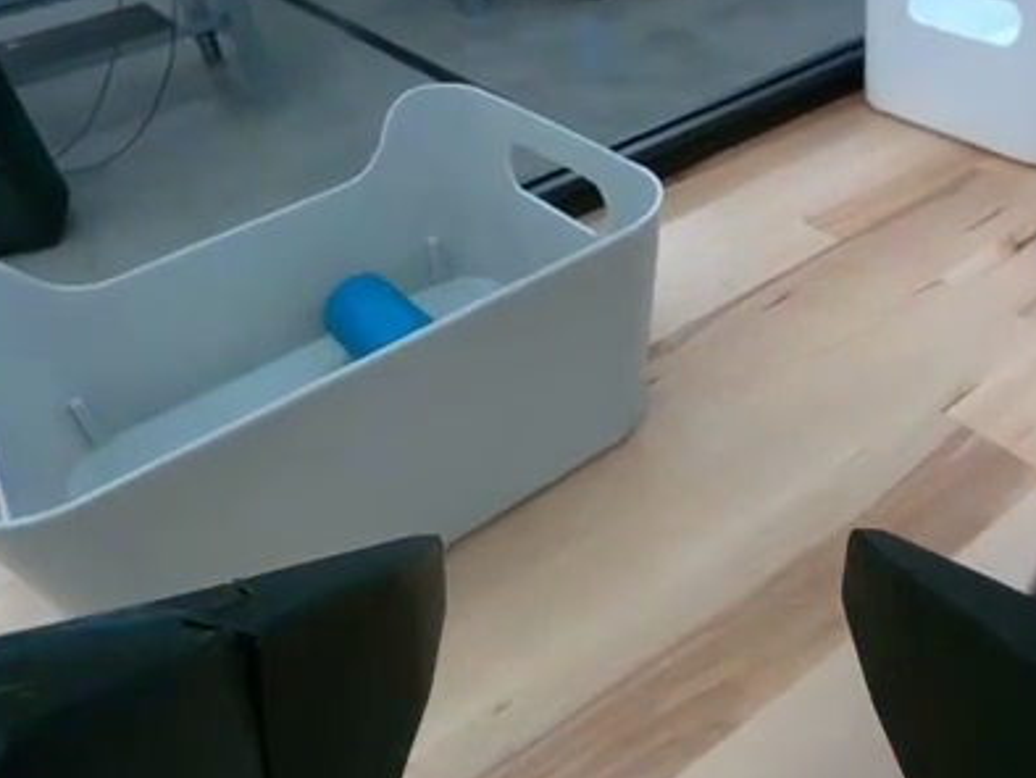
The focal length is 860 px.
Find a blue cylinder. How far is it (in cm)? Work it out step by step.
Pixel: (372, 314)
Edges: (330, 330), (401, 295)
Size in the image = √((401 - 330)² + (330 - 295)²) = 79 px
True size ≈ 3.0 cm
Depth = focal length × true size / size in the image = 860 × 3.0 / 79 = 32.7 cm
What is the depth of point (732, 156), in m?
0.423
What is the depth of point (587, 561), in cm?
25.0
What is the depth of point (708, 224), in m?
0.379
